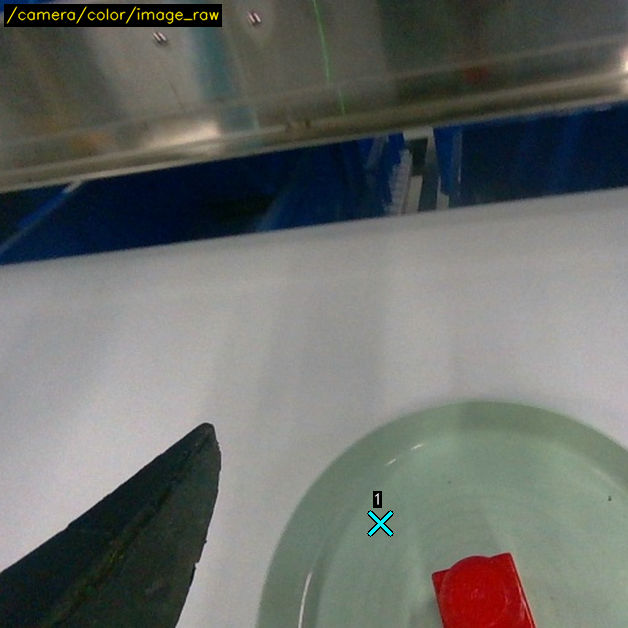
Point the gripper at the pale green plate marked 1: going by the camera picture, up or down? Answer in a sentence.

Shift down.

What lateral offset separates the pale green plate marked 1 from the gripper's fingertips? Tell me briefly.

Should be 14 millimeters to the left.

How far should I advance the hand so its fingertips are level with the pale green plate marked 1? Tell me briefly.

Something like 94 millimeters.

